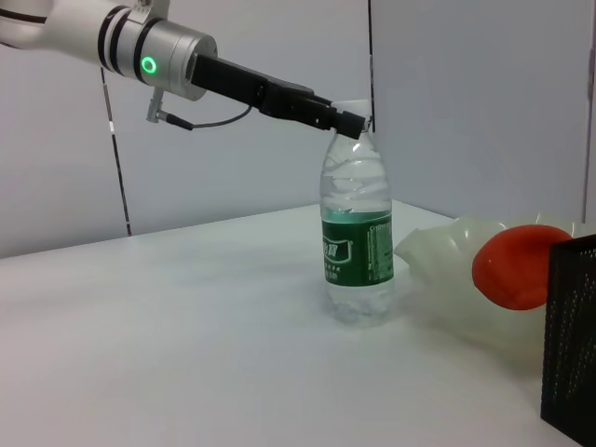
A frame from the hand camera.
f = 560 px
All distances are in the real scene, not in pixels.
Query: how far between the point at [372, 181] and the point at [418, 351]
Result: Around 13.5 cm
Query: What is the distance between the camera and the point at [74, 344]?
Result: Around 48.8 cm
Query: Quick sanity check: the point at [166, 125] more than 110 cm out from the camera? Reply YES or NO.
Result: NO
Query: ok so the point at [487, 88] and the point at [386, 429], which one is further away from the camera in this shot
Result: The point at [487, 88]
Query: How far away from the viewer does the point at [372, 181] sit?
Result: Around 43.7 cm
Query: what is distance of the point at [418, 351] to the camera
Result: Around 43.3 cm
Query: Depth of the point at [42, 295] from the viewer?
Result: Around 60.4 cm
